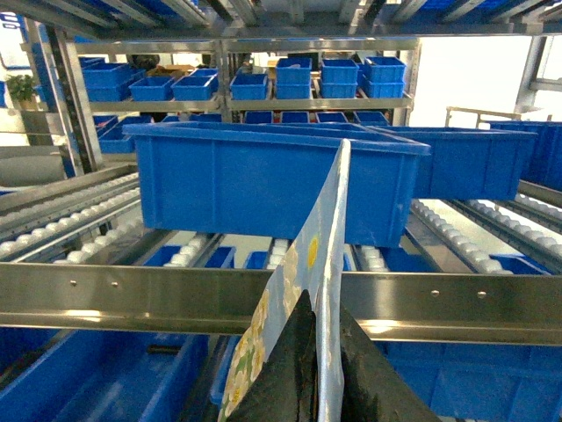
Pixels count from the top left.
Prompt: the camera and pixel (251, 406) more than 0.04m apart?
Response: yes

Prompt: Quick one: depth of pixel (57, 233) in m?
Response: 0.723m

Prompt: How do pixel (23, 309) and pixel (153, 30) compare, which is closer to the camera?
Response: pixel (23, 309)

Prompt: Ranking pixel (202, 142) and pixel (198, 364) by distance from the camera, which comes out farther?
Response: pixel (198, 364)

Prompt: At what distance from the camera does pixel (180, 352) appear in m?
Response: 0.918m

